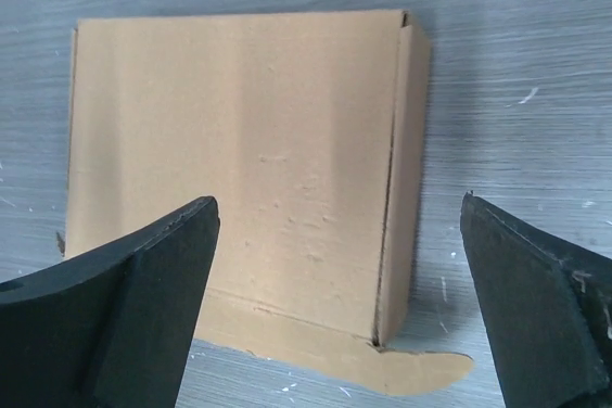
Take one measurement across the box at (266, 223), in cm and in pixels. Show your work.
Actual span ~ 20.6 cm
Edge pixels: (260, 15), (270, 357)
Span in the image = sqrt((270 - 260)**2 + (357 - 15)**2) = 342 px
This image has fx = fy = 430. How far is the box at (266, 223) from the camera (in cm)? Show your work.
Depth = focal length * actual span / span in the image = 430 * 20.6 / 342 = 25.9 cm
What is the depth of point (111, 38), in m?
0.30
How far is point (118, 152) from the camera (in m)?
0.30
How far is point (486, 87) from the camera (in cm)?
26.8
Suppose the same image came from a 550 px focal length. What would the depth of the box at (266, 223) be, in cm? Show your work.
Depth = focal length * actual span / span in the image = 550 * 20.6 / 342 = 33.1 cm
